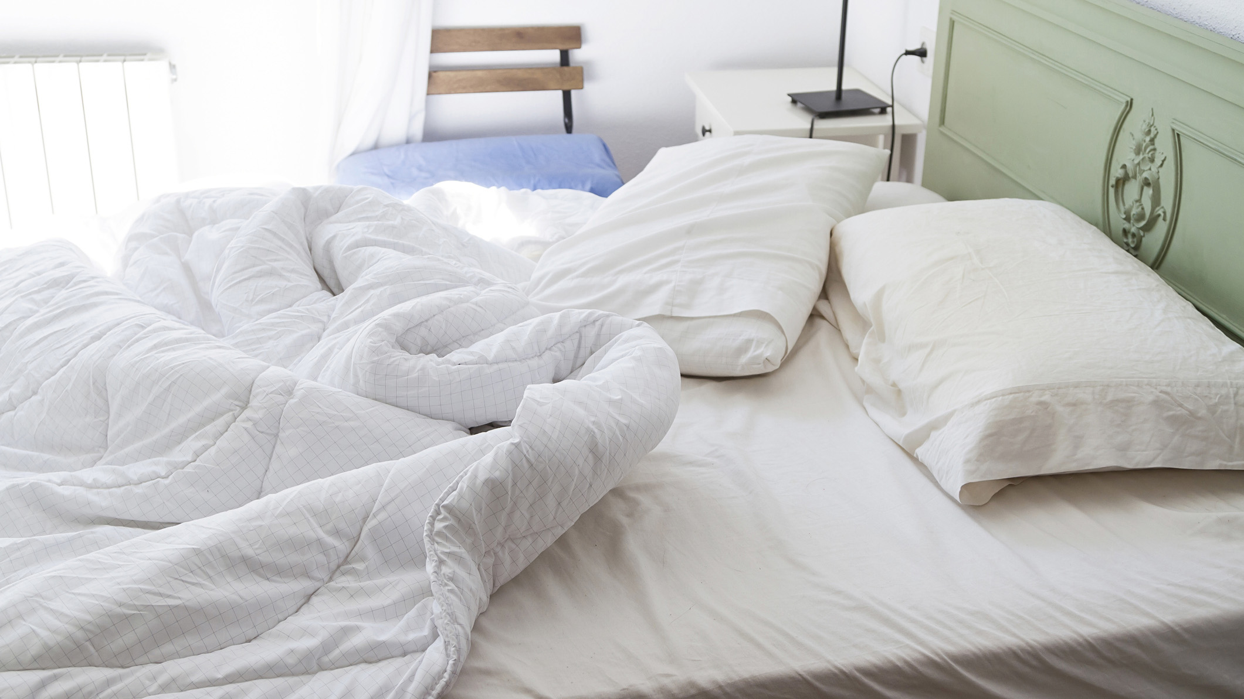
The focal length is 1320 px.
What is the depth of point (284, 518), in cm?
148.2
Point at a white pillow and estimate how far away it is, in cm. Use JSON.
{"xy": [715, 245], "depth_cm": 198.1}
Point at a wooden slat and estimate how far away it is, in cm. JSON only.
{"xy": [505, 79], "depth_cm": 318.0}
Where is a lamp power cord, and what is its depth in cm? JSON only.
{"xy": [892, 117], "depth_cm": 257.3}
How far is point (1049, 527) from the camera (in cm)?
161.5
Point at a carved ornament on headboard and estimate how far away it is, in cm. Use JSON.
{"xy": [1139, 187], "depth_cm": 186.8}
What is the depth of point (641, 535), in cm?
160.9
